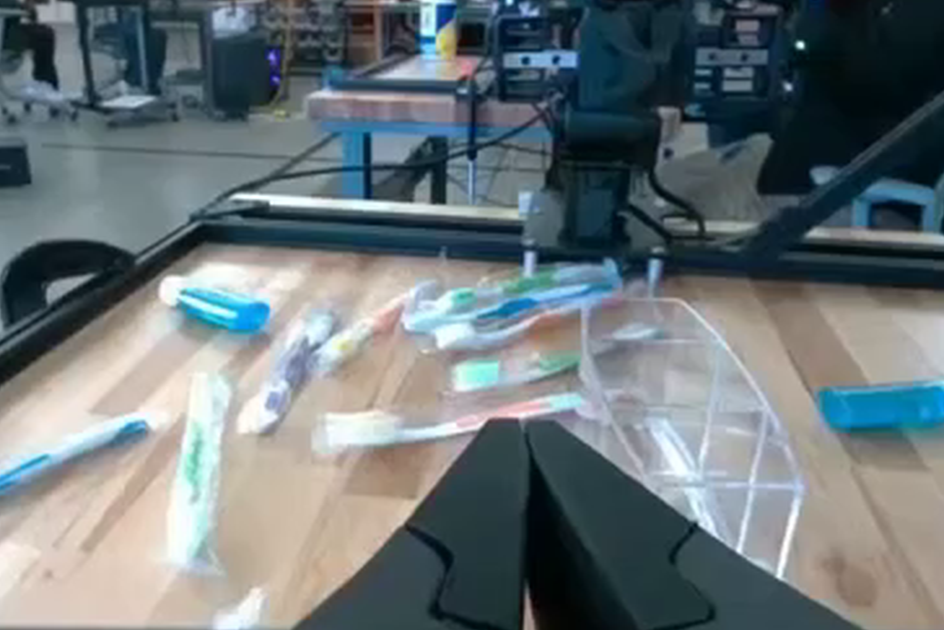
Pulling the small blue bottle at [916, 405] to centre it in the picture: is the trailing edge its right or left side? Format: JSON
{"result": "right"}
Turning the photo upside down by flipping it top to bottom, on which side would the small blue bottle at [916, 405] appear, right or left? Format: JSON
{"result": "right"}
